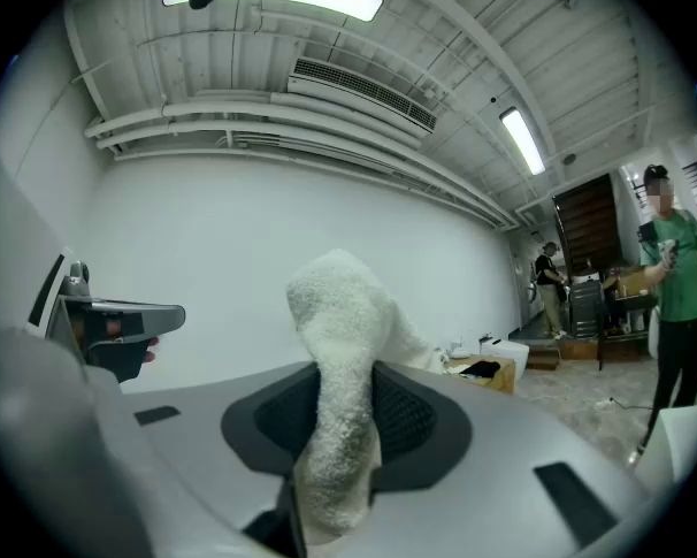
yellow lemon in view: no
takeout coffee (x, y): takeout coffee not visible
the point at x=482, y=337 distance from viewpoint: 83.9in
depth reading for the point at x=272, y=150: 51.4in
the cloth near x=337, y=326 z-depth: 4.1in
